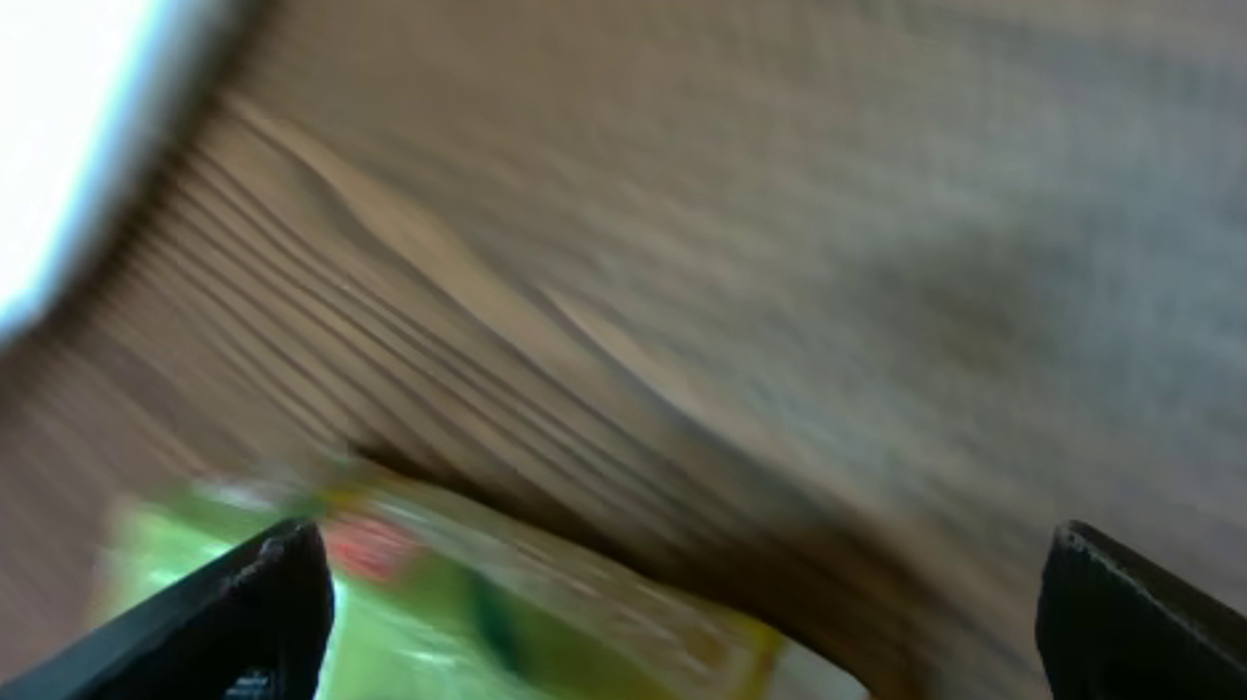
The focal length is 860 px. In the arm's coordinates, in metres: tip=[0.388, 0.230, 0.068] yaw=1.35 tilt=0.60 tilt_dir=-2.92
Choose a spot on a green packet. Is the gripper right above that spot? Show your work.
Green packet: pixel (502, 632)
Going straight down, the gripper lands at: (790, 475)
Gap right in the picture ~ -0.039 m
Gap up in the picture ~ -0.020 m
Picture right, in the arm's axes = (cos(yaw), sin(yaw)) = (cos(1.35), sin(1.35)) = (0.219, 0.976)
Picture up, in the arm's axes = (-sin(yaw), cos(yaw)) = (-0.976, 0.219)
Move = gap right * picture right + gap up * picture up = -0.039 * (0.219, 0.976) + (-0.020) * (-0.976, 0.219) = (0.011, -0.042) m
Target = tip + move = (0.388, 0.230) + (0.011, -0.042) = (0.399, 0.188) m
Distance to move = sqrt(0.011**2 + (-0.042)**2) = 0.043 m
Lined up (within 0.02 m)? 0.043 >= 0.02, so no
